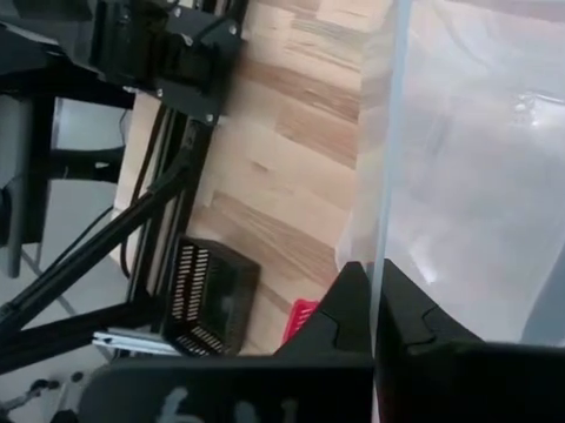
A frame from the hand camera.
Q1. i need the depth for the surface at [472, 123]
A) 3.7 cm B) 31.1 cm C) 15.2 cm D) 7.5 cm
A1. B) 31.1 cm

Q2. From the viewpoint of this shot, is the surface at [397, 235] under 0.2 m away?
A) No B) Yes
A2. A) No

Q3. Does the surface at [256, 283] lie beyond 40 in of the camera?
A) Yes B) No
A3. B) No

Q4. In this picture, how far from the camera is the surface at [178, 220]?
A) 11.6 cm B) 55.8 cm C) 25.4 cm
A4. B) 55.8 cm

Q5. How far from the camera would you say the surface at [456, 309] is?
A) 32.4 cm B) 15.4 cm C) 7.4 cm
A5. A) 32.4 cm

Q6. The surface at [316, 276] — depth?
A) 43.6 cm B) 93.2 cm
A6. A) 43.6 cm

